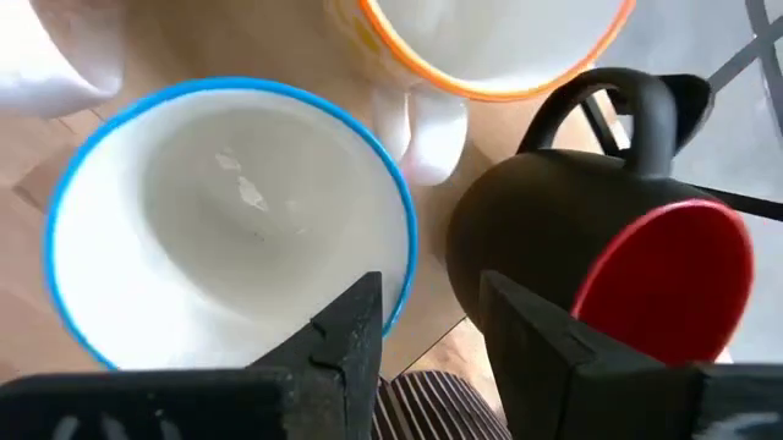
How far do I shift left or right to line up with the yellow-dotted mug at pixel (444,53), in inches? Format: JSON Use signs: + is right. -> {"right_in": 0.5}
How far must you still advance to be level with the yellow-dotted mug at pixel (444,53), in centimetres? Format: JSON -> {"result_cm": 11.8}
